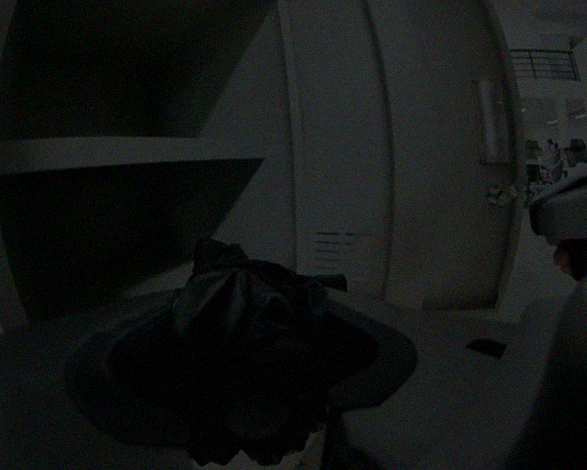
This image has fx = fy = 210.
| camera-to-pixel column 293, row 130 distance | 20.9 cm |
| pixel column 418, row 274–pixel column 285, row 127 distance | 22.4 cm |
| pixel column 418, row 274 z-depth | 22.9 cm |
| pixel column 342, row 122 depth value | 20.9 cm |
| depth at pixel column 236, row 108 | 25.2 cm |
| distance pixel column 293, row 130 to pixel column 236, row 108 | 11.1 cm |
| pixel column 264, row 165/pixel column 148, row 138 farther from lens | Pixel column 264, row 165 |
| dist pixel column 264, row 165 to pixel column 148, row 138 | 15.6 cm |
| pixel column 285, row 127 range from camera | 23.0 cm |
